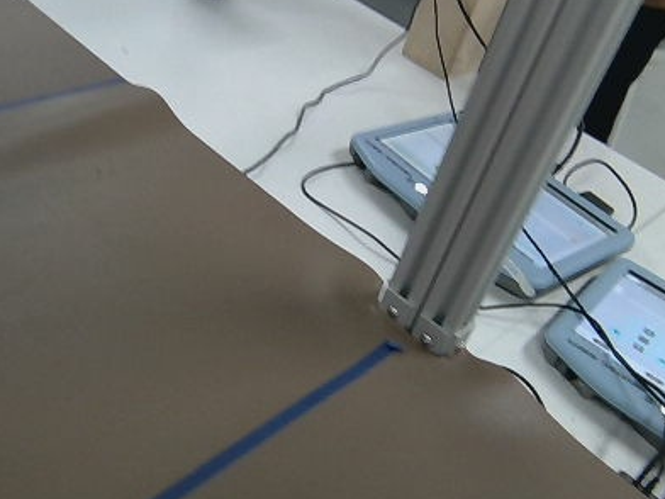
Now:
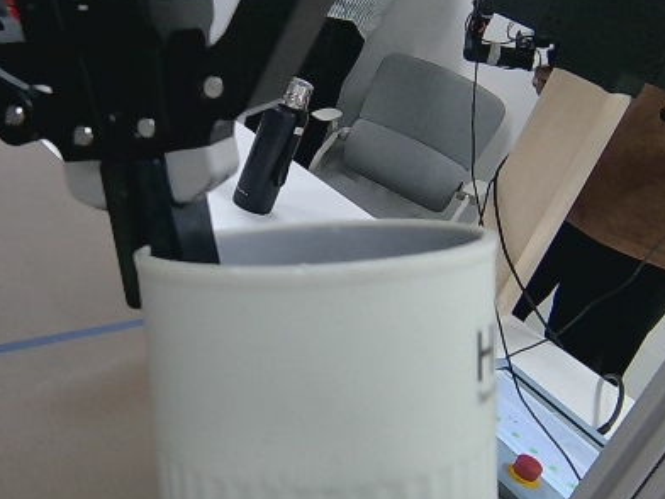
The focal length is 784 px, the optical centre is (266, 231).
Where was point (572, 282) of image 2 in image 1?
hidden
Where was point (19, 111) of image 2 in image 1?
out of view
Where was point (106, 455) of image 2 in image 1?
out of view
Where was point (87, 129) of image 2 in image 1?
out of view
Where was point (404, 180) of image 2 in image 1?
out of view
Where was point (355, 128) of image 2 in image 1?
out of view
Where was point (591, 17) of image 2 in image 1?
out of view
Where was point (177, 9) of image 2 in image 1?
out of view
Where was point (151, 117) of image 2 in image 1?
out of view
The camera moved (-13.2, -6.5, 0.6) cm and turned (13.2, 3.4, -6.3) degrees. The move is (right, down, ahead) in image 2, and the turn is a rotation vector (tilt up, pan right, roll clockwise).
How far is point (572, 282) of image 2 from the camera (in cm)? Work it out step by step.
Same point in image 1: hidden, so can't triangulate
Estimated depth ≈ 156.5 cm
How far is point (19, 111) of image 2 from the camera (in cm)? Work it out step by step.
Same point in image 1: out of view, so can't triangulate
Estimated depth ≈ 20.3 cm
